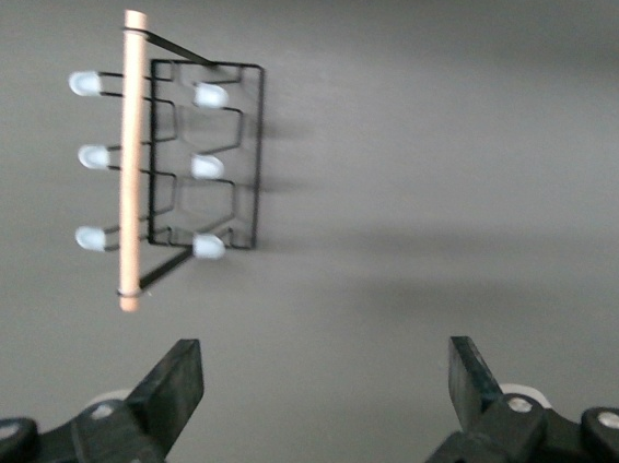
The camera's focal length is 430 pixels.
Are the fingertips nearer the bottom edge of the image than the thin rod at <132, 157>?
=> Yes
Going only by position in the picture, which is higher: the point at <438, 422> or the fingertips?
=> The fingertips
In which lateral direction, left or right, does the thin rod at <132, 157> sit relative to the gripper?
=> Left
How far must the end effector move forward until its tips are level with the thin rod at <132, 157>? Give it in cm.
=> 20 cm
